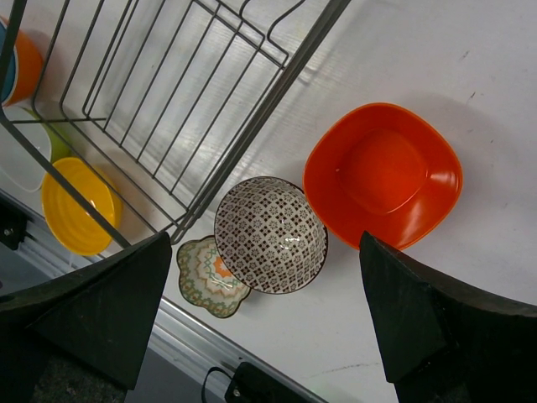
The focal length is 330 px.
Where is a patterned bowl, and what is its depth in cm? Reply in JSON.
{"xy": [271, 238], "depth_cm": 34.6}
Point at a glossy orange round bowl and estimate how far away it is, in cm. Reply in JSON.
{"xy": [383, 174], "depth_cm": 32.4}
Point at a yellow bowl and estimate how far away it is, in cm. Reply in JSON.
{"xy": [77, 231], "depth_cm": 44.6}
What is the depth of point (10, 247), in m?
0.54
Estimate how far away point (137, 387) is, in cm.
51.1
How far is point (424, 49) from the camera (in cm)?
29.3
